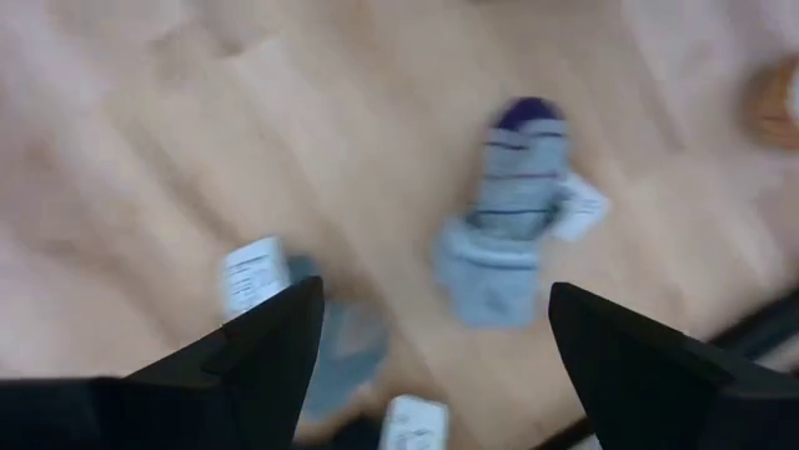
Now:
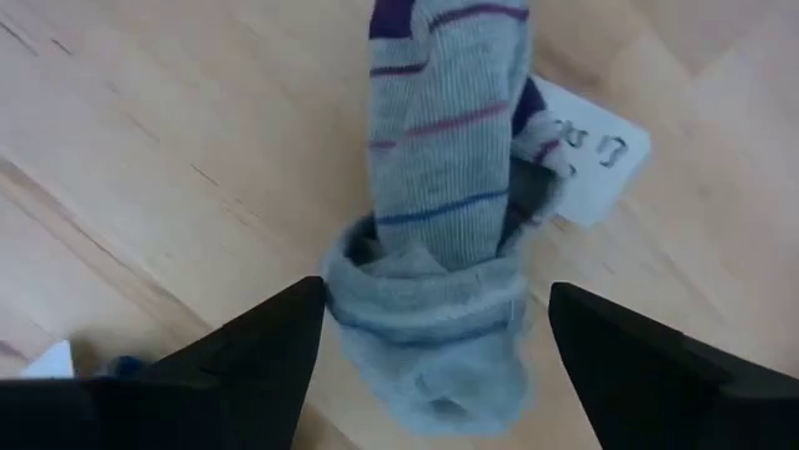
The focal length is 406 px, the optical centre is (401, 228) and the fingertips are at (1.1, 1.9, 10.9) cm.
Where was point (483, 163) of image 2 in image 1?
[540, 196]
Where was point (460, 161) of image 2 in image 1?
[530, 192]
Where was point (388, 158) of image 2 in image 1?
[497, 185]
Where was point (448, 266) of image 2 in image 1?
[512, 237]
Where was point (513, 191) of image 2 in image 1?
[548, 212]
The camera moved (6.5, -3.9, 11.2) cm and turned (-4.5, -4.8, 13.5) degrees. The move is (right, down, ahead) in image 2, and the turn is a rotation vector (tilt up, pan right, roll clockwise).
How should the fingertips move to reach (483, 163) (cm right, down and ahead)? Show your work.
Match in image 1: (540, 196)
Lens distortion: small
With the camera's turn undone = (540, 196) rotated by (4.5, 4.8, -13.5) degrees = (565, 125)
Parallax in x = 565 - 483 = 82 px
Pixels from centre = 565 - 401 = 164 px
Depth = (focal length × move right - pixels from centre × move ahead) / parallax = (406 × 6.5 - 164 × 11.2) / 82 = (2639 - 1836.8) / 82 = 802.2 / 82 = 9.8 cm
Right of the camera = (x - centre x) × depth / focal length = (483 - 401) × 9.8 / 406 = 2.0 cm
Down from the camera = (y - centre y) × depth / focal length = (163 - 228) × 9.8 / 406 = -1.6 cm
Offset = (right, down, depth) - fingertips = (2.0, -1.6, 9.8) - (1.1, 1.9, 10.9) = (0.9, -3.5, -1.1) cm
Is that point where the fingertips would close? no
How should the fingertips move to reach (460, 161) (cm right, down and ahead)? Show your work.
Match in image 1: (530, 192)
Lens distortion: small
With the camera's turn undone = (530, 192) rotated by (4.5, 4.8, -13.5) degrees = (554, 124)
Parallax in x = 554 - 460 = 94 px
Pixels from centre = 554 - 401 = 153 px
Depth = (focal length × move right - pixels from centre × move ahead) / parallax = (406 × 6.5 - 153 × 11.2) / 94 = (2639 - 1713.6) / 94 = 925.4 / 94 = 9.8 cm
Right of the camera = (x - centre x) × depth / focal length = (460 - 401) × 9.8 / 406 = 1.4 cm
Down from the camera = (y - centre y) × depth / focal length = (161 - 228) × 9.8 / 406 = -1.6 cm
Offset = (right, down, depth) - fingertips = (1.4, -1.6, 9.8) - (1.1, 1.9, 10.9) = (0.3, -3.5, -1.1) cm
Is that point where the fingertips would close? no
